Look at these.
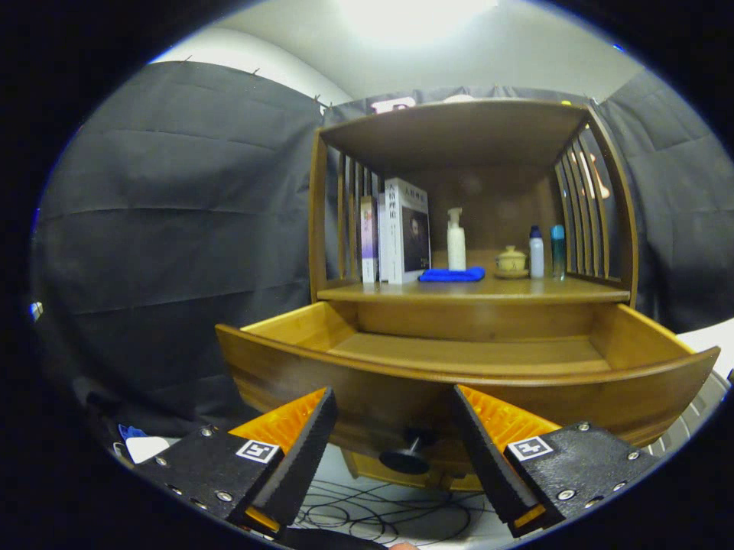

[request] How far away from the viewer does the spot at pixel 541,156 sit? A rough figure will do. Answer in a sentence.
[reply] The distance from the camera to the spot at pixel 541,156 is 48 cm.
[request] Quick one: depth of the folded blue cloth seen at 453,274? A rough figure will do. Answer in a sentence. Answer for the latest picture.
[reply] The folded blue cloth seen at 453,274 appears at a camera distance of 55 cm.
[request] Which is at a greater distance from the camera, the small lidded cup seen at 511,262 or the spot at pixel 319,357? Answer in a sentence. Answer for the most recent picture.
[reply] Of the small lidded cup seen at 511,262 and the spot at pixel 319,357, the one farther from the camera is the small lidded cup seen at 511,262.
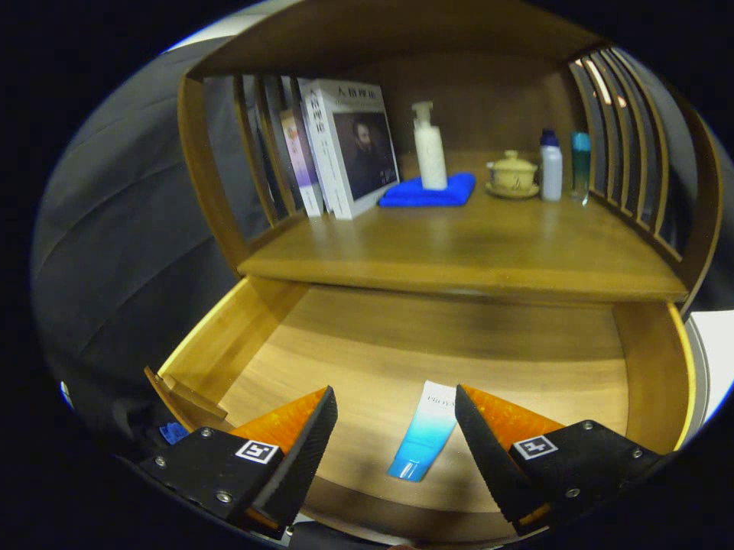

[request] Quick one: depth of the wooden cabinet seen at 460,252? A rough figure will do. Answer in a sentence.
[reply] The image puts the wooden cabinet seen at 460,252 at a depth of 23 cm.
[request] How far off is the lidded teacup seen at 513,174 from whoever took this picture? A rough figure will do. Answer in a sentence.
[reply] Seen from the camera, the lidded teacup seen at 513,174 lies at a depth of 30 cm.
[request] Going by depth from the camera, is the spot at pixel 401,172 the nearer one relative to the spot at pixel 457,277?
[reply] no
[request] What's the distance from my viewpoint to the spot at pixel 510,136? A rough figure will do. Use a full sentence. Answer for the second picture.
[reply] The distance from the camera to the spot at pixel 510,136 comes out to 36 cm.
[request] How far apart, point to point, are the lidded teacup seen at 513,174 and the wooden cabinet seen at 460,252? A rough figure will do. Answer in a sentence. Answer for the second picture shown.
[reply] As the crow flies, the lidded teacup seen at 513,174 to the wooden cabinet seen at 460,252 is 21 cm.
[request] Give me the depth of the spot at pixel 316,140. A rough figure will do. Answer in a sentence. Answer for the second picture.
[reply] Along the camera's viewing axis, the spot at pixel 316,140 is 32 cm out.
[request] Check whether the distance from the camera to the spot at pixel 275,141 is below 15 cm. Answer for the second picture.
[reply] no
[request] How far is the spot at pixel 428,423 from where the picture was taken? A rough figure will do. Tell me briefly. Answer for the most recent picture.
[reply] The spot at pixel 428,423 sits 18 cm from the camera.
